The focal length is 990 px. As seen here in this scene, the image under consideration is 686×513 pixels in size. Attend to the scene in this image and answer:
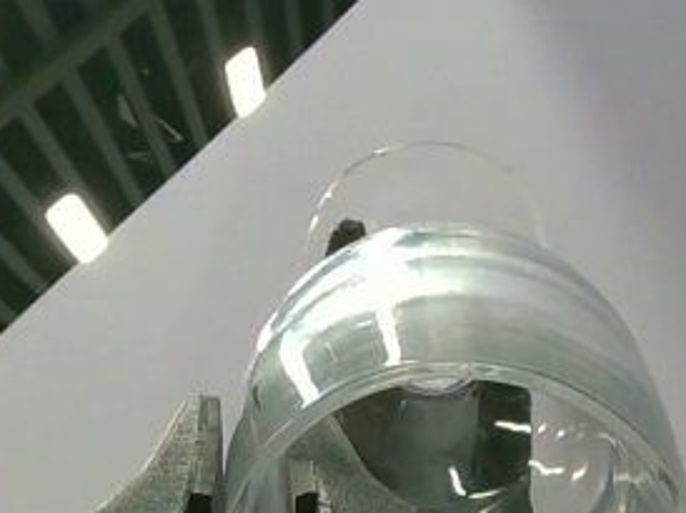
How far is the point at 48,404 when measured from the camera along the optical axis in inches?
34.95

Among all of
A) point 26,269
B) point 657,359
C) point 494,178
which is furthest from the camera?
point 26,269

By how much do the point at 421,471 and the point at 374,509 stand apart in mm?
73

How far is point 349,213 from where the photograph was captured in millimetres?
899

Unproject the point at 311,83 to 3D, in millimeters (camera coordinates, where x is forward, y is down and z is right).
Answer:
(947, -163, -31)

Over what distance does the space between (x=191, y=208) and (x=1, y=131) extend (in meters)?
1.92

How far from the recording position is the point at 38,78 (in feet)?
8.39

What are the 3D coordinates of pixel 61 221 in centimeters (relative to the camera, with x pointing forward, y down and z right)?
(318.8, -11.5, -92.9)

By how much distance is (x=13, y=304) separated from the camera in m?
3.35

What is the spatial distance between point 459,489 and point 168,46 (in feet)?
9.52

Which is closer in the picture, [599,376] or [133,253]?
[599,376]

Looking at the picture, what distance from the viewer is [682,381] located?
822 millimetres

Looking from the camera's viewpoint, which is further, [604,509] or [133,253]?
[133,253]

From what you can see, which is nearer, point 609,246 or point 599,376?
point 599,376

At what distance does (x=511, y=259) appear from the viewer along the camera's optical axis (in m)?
0.16

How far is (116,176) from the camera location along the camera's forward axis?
10.761 ft

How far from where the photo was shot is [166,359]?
0.89m

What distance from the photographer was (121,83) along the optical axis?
292.5 centimetres

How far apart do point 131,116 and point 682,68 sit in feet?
7.99

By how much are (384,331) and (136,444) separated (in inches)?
30.14

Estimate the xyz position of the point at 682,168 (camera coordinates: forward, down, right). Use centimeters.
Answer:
(87.5, -7.4, 29.0)

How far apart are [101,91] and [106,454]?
2.20 m

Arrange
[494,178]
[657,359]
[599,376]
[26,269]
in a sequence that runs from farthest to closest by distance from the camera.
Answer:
1. [26,269]
2. [494,178]
3. [657,359]
4. [599,376]
